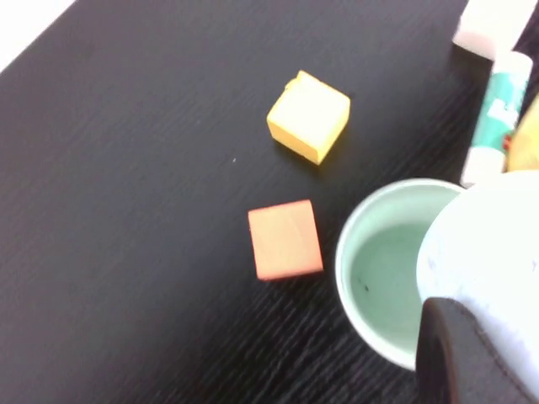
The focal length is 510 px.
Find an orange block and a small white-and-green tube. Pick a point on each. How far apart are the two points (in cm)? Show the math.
Orange block: pixel (285, 240), depth ≈ 29.1 cm
Small white-and-green tube: pixel (496, 114), depth ≈ 30.3 cm
Gap across the image ≈ 14.4 cm
Depth gap = 30.3 − 29.1 = 1.2 cm
Distance = √(gap across the image² + depth gap²) = √(14.4² + 1.2²) = 14.4 cm
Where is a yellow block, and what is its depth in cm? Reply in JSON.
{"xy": [309, 114], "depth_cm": 31.1}
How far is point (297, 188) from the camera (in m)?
0.347
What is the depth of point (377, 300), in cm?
29.3
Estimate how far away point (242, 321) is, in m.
0.329
